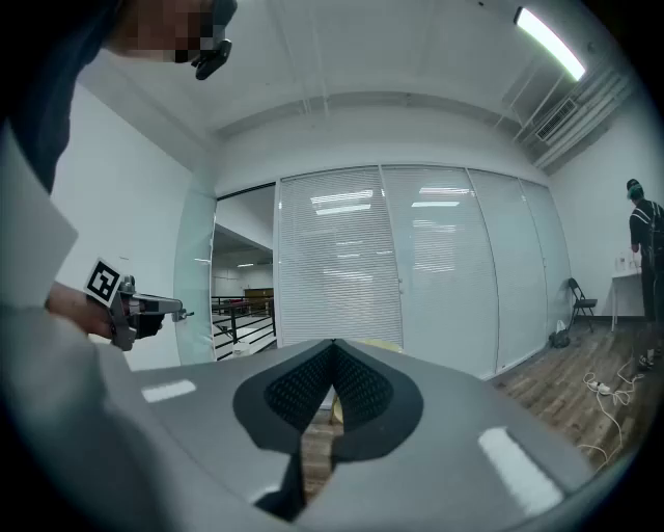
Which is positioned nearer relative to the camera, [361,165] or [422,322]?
[422,322]

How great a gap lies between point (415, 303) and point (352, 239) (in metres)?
0.834

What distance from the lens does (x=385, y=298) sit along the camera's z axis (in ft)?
4.444

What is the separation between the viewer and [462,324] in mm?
1201

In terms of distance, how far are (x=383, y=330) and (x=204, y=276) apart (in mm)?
1986

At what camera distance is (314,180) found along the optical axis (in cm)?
157.9

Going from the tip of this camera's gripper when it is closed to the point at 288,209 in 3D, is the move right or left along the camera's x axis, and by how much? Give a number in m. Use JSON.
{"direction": "left", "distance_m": 0.454}

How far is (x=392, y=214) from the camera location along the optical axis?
1446mm

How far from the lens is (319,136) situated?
5.339 feet

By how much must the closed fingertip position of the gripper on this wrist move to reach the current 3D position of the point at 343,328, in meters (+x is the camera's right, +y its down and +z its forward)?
(0.107, 0.542, 1.254)

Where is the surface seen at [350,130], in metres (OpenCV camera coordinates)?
(0.216, -1.665, 1.608)

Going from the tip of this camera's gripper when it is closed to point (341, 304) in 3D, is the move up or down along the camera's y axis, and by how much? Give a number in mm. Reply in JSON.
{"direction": "down", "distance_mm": 323}

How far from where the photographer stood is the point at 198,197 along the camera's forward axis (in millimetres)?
1365

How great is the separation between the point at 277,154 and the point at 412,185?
1.621 metres

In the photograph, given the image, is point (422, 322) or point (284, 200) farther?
point (284, 200)

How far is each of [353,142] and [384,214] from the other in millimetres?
988

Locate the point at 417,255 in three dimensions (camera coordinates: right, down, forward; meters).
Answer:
(0.793, -0.079, 1.362)

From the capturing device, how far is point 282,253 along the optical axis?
150.4 centimetres

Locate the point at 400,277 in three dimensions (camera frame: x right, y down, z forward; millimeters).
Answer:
(619, 131, 1353)

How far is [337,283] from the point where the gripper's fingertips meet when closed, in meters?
1.320

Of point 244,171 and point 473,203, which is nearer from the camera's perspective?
point 473,203

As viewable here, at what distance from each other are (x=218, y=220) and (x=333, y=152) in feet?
6.292

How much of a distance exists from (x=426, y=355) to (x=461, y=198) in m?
1.675

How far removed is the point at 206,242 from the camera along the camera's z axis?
1.544 m

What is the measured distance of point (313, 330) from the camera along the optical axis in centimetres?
138.4
